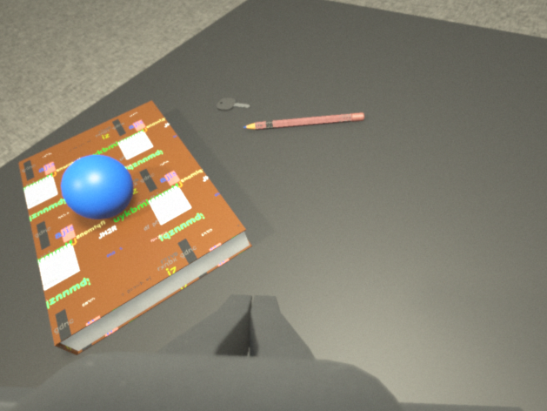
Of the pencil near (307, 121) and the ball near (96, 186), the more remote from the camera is the pencil.
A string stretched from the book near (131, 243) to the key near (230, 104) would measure 22.6 centimetres.
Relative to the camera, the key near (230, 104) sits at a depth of 44.0 centimetres.
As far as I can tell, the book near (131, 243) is 29.7 centimetres from the camera.
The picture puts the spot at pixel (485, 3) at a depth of 188.4 centimetres.
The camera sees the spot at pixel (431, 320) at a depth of 25.1 centimetres.
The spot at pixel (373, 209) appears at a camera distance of 31.7 centimetres.
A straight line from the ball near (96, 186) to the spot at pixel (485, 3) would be 235.6 centimetres long.
